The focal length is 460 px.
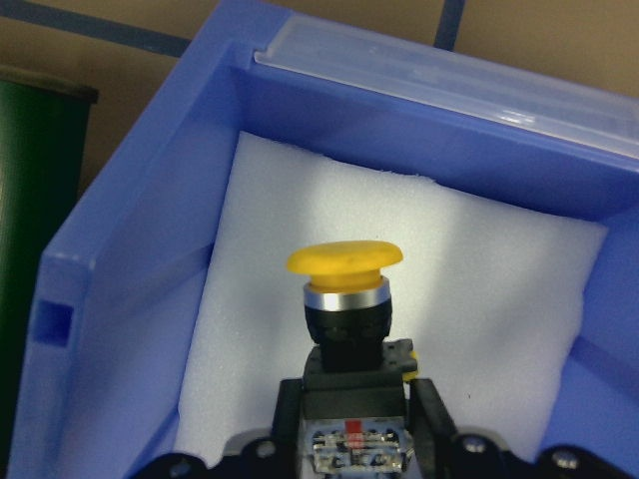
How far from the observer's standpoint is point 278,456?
10.9 cm

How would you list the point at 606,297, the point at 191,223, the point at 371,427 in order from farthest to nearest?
the point at 606,297 → the point at 191,223 → the point at 371,427

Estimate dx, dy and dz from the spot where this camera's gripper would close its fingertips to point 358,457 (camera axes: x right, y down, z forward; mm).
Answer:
(0, 11, -14)

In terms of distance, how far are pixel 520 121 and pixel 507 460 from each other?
117 mm

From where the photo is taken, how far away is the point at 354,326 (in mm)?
151

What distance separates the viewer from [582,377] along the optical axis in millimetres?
206

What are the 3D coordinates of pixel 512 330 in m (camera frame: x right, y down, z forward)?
(0.089, 0.043, 0.217)

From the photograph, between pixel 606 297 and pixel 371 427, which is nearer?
pixel 371 427

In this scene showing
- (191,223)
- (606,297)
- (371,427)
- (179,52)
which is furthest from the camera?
(179,52)

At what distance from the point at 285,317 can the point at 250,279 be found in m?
0.02

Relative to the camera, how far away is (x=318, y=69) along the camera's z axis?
16.8cm

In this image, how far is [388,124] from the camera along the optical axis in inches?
7.04

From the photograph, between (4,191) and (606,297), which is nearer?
(4,191)

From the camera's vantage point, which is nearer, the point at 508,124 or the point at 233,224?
the point at 508,124

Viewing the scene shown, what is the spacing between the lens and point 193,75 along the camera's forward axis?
0.492ft

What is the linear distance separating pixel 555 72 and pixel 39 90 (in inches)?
9.05

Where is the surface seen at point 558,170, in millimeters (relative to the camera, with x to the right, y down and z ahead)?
(93, -27, 182)

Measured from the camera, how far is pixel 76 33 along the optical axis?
0.23m

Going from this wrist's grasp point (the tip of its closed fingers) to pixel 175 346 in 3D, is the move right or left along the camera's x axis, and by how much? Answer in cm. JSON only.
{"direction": "left", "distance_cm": 7.3}

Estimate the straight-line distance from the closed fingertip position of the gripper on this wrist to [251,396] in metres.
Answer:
0.08

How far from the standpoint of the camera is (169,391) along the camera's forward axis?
0.20m

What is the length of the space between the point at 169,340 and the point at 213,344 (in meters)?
0.04

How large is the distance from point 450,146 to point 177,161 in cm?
10.5

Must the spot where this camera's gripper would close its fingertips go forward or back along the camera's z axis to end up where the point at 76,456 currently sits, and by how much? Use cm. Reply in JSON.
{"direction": "back", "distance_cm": 3.8}

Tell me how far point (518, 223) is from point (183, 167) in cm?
14.8

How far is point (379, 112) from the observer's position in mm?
173

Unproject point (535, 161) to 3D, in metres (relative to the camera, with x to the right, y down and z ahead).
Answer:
(0.083, -0.030, 0.180)
